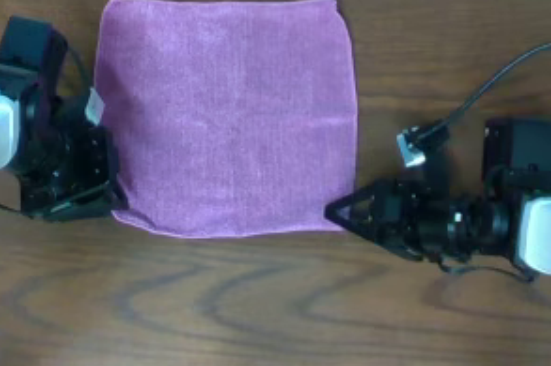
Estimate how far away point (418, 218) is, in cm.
82.1
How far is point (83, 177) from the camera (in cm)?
79.2
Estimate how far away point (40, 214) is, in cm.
81.1
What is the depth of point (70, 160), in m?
0.774
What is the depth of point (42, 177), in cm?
76.1
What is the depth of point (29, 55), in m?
0.725
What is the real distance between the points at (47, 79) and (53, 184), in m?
0.096
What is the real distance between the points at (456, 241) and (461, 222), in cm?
1.9
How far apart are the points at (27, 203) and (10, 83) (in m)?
0.201
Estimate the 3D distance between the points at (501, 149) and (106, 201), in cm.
36.6
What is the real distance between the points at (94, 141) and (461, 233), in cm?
35.2
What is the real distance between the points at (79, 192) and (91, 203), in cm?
2.1
